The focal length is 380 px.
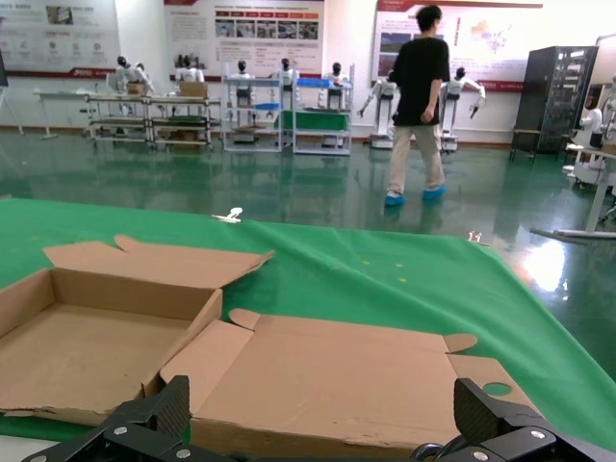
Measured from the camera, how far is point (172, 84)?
19.166ft

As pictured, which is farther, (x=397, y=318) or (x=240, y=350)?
(x=397, y=318)

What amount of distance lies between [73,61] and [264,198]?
14.716ft

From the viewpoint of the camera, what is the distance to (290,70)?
5.144m

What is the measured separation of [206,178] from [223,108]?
75.98 inches

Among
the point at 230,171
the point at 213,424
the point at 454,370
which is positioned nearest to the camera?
the point at 213,424

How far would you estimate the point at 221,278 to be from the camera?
519mm

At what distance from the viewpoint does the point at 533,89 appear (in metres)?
5.170

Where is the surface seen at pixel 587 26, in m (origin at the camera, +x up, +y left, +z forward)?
(2.815, -3.791, 5.092)

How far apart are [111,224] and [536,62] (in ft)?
19.821

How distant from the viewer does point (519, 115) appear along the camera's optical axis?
550.6 centimetres

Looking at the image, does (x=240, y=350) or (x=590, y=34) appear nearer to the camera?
(x=240, y=350)

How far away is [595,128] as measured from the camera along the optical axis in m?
3.143

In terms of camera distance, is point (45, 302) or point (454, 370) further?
point (45, 302)

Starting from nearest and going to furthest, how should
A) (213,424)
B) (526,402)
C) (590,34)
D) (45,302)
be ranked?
(213,424) < (526,402) < (45,302) < (590,34)

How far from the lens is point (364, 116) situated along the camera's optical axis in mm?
5760

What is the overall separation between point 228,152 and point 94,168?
5.399 ft

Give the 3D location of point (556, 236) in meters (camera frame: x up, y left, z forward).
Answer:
(-0.027, -1.848, 2.795)

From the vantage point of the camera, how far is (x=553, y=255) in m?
2.472

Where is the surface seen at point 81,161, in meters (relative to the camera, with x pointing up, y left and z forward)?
(0.827, 2.644, 4.326)

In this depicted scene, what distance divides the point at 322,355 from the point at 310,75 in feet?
19.305

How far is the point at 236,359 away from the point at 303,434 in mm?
131

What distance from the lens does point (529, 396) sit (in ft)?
1.295
